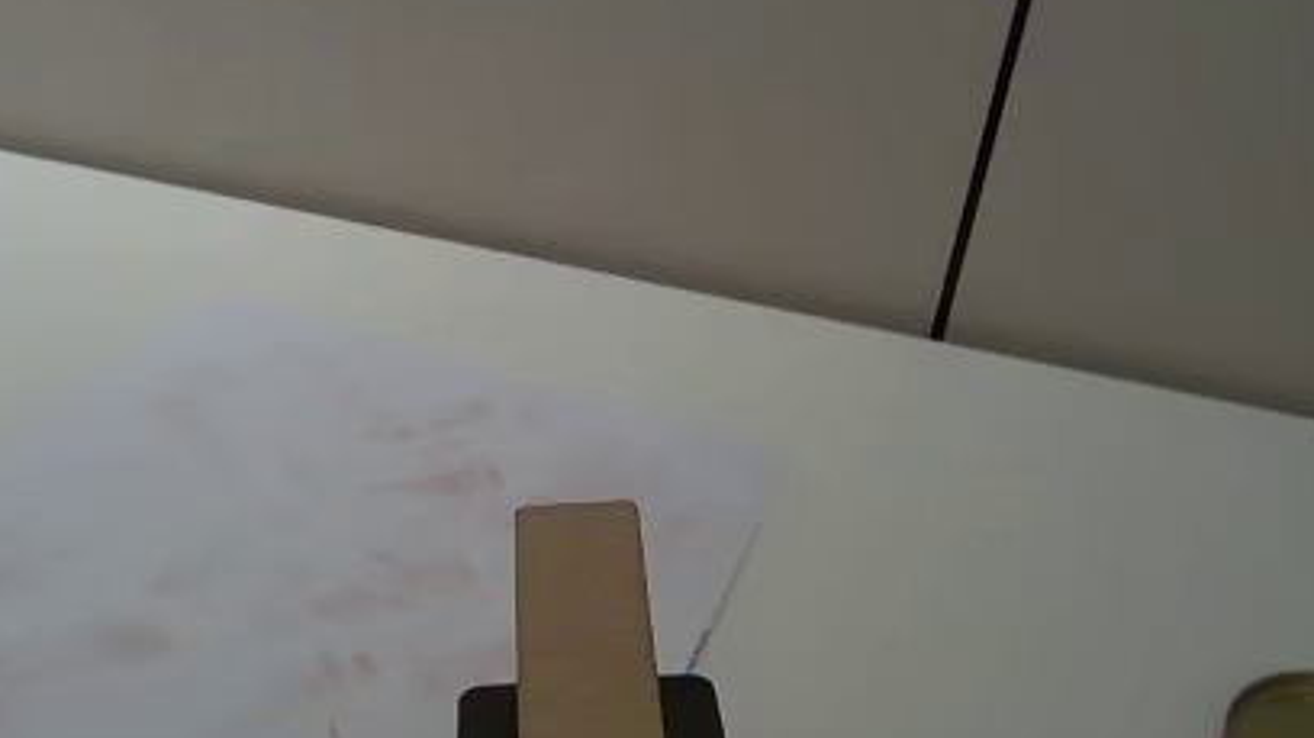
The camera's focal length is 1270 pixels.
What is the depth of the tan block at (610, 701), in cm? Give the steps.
Real size: about 1.9 cm
Edge pixels: (517, 707), (665, 698)
Apparent size = sqrt((665 - 517)^2 + (707 - 698)^2) = 148 px
Distance from the camera = focal length * real size / apparent size = 1270 * 1.9 / 148 = 16.3 cm
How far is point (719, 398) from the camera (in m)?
0.41
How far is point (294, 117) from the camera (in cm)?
47.6
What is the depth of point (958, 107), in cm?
40.2
